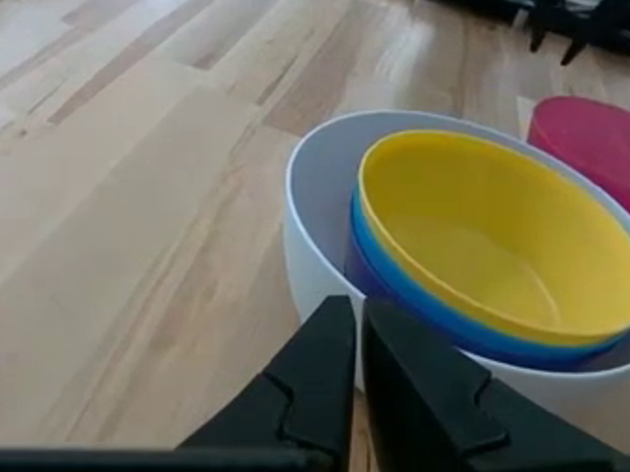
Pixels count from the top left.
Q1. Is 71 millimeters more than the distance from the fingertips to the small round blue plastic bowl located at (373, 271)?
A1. No

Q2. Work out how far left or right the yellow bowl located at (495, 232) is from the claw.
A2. Right: 82 millimeters

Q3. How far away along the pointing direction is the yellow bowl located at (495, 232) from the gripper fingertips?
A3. About 185 millimeters

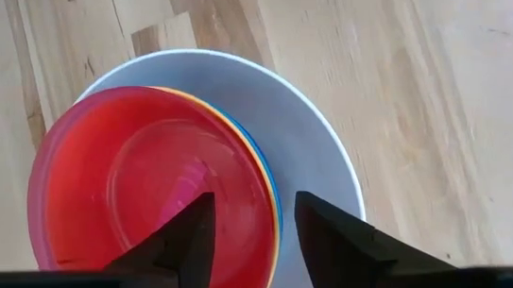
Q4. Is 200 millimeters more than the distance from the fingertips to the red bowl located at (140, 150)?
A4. Yes

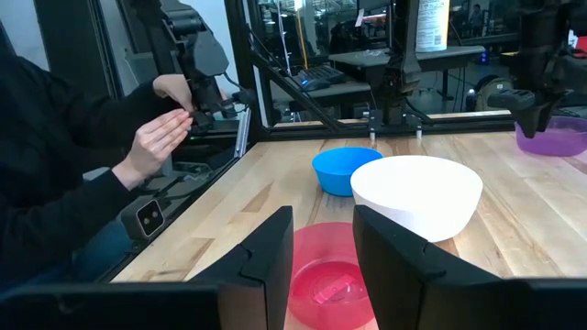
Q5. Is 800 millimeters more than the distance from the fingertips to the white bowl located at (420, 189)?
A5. Yes

